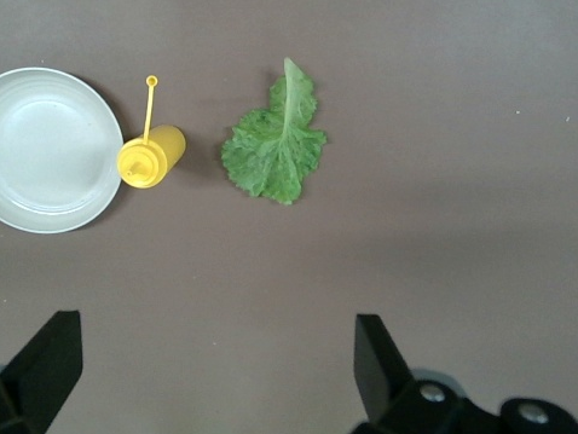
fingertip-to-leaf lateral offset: right 3.7 cm
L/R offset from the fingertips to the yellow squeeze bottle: left 8.2 cm
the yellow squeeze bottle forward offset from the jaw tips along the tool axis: 26.3 cm
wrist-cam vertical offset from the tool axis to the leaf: up 2.0 cm
